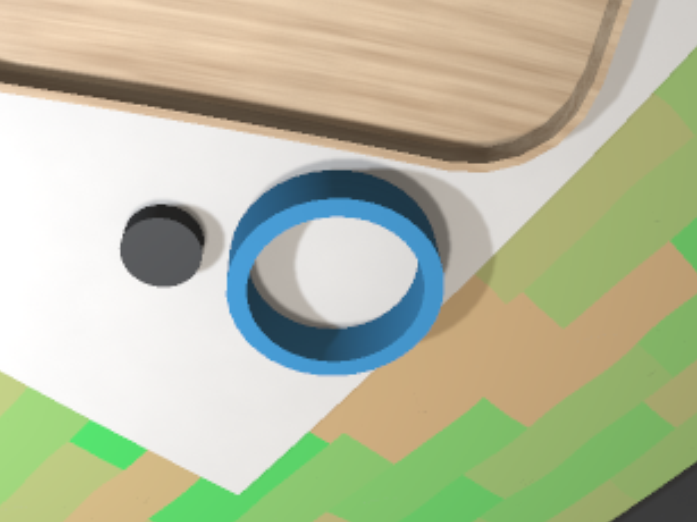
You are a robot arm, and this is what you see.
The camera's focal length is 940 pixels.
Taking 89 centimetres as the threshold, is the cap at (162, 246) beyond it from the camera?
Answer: no
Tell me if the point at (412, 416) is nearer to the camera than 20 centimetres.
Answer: no
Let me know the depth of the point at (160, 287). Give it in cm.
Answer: 42.1
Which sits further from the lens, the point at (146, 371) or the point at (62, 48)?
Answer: point at (146, 371)
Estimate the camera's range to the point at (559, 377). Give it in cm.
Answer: 46.6
